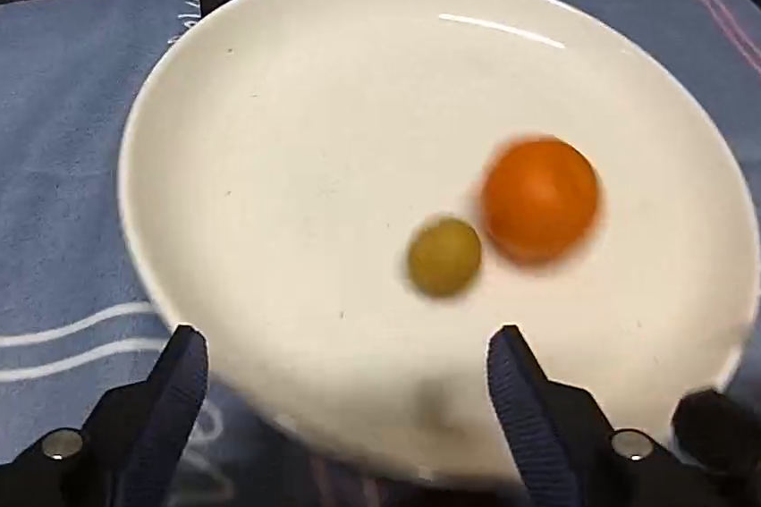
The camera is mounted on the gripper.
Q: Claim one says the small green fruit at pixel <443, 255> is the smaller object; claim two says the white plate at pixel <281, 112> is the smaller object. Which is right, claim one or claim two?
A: Claim one
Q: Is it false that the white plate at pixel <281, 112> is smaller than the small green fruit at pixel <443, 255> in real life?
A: Yes
